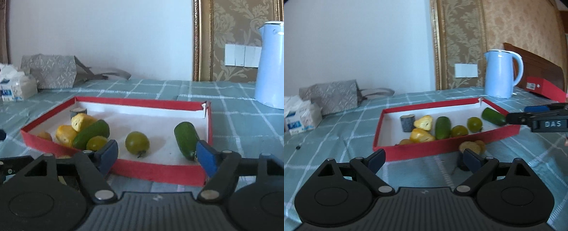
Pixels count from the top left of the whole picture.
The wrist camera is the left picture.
### I want to know how far the shallow red box at <162, 172> is from the surface at <124, 3>.
roughly 79.4 centimeters

### Compare the depth of the shallow red box at <162, 172> and the surface at <211, 186>. Which is farther?
the shallow red box at <162, 172>

### The surface at <255, 166> and the surface at <124, 3>: which one is nearer to the camera?
the surface at <255, 166>

### How much distance lies between the surface at <211, 186> and the surface at <255, 166>, point to point?
roughly 3.4 centimeters

### What is the distance between the camera and the surface at <182, 148>?
roughly 24.3 centimeters

### Looking at this photo, what's the depth of the surface at <62, 18>?
roughly 82.1 centimeters

